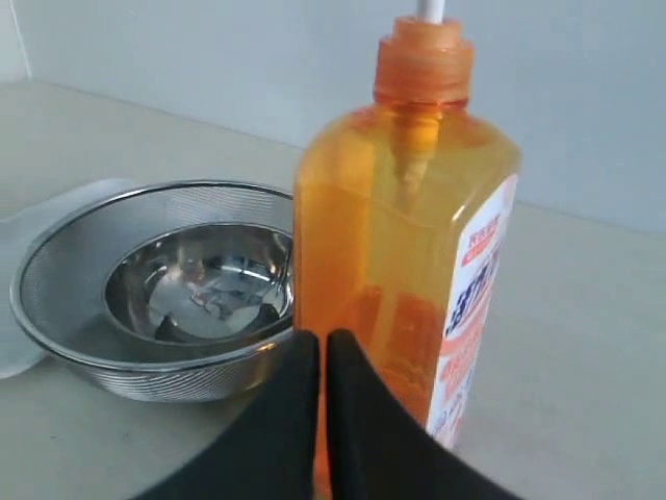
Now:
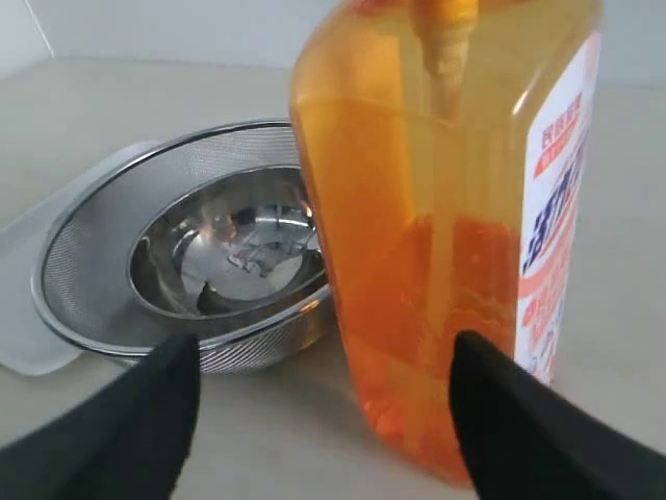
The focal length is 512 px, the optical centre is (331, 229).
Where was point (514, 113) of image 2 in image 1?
[453, 219]
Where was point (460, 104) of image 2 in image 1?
[417, 206]
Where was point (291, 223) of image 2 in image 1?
[254, 276]
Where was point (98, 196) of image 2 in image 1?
[79, 222]
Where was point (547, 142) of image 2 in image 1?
[472, 243]
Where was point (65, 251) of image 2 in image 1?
[40, 267]
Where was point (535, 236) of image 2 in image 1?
[457, 309]
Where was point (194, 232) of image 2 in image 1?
[166, 269]
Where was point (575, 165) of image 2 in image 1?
[491, 264]
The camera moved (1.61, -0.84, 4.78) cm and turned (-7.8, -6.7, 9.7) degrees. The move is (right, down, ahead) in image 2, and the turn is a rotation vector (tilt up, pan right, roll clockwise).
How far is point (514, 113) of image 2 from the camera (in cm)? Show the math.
Match in image 1: (453, 219)
Lens distortion: small
Corrected for the turn = (453, 219) rotated by (7.8, 6.7, -9.7) degrees = (511, 120)
Parallax in y = 120 - 113 = 7 px, too small to triangulate
Estimated depth ≈ 12.6 cm
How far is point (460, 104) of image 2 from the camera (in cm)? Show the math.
Match in image 1: (417, 206)
Lens distortion: small
Corrected for the turn = (417, 206) rotated by (7.8, 6.7, -9.7) degrees = (471, 114)
Parallax in x = 471 - 460 = 11 px
Pixels from centre = 471 - 331 = 140 px
Depth = (focal length × move right - pixels from centre × move ahead) / parallax = (512 × 1.61 - 140 × 4.78) / 11 = (824.32 - 669.2) / 11 = 155.12 / 11 = 14.1 cm
